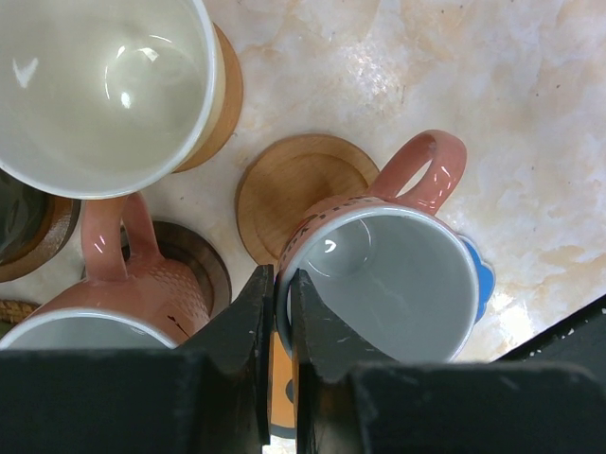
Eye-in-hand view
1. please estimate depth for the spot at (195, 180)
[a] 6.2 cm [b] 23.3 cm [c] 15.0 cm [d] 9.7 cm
b
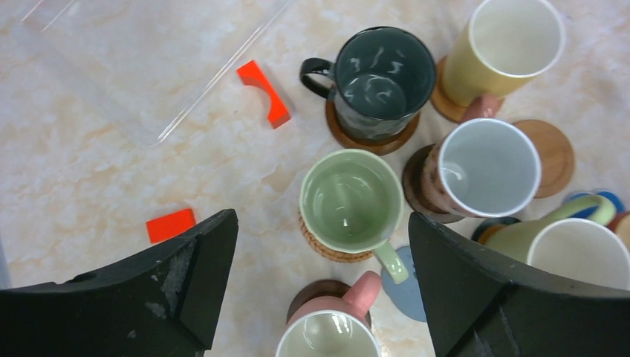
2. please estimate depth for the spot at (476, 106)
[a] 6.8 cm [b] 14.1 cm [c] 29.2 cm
c
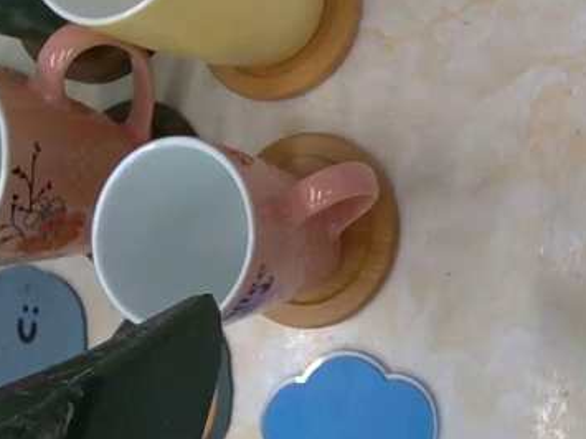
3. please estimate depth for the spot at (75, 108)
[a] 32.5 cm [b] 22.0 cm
a
